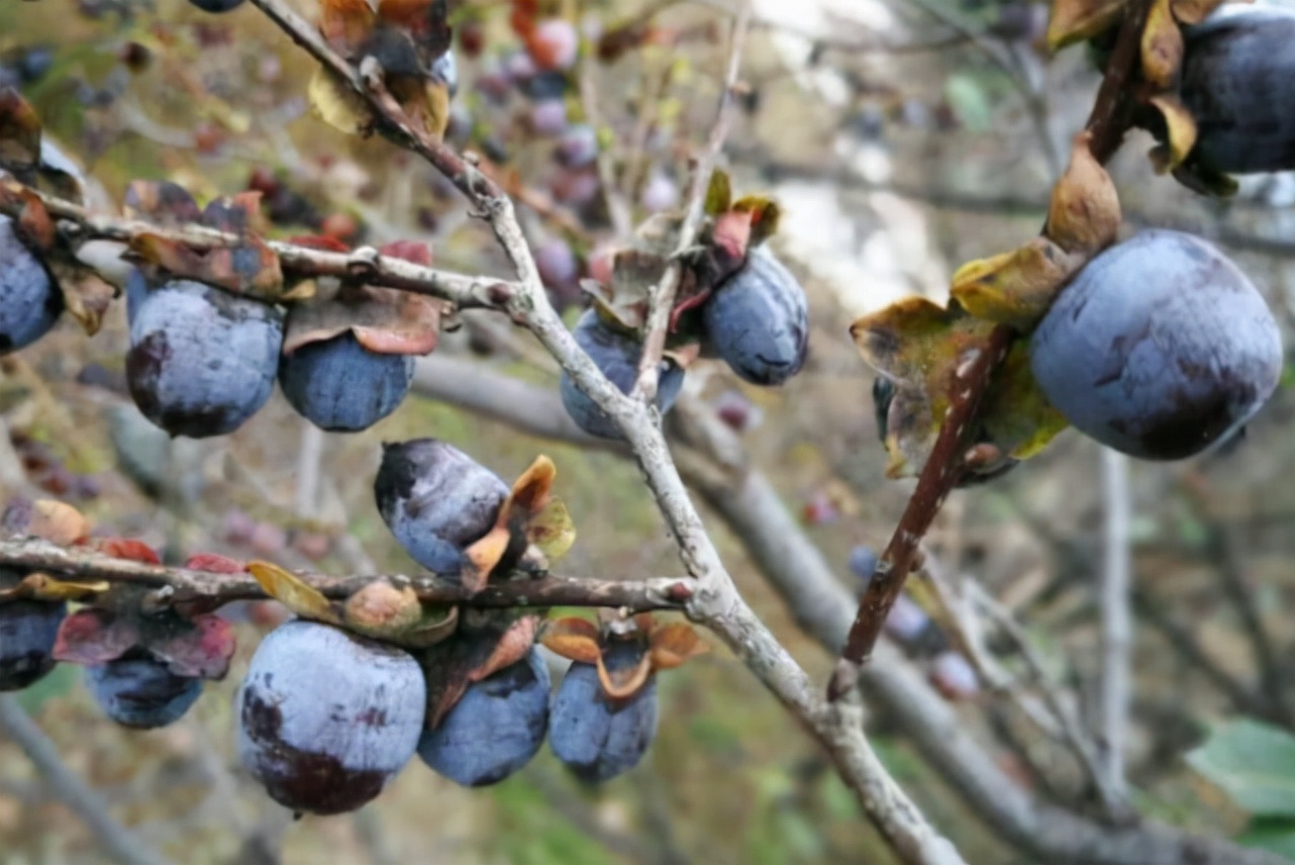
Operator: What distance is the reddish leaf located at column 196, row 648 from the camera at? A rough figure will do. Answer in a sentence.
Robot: In camera coordinates, the reddish leaf located at column 196, row 648 has a depth of 16 centimetres.
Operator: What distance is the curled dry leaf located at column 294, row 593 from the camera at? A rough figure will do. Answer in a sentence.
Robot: In camera coordinates, the curled dry leaf located at column 294, row 593 has a depth of 15 centimetres.
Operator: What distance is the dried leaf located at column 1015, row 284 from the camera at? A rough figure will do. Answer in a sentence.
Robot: In camera coordinates, the dried leaf located at column 1015, row 284 has a depth of 14 centimetres.
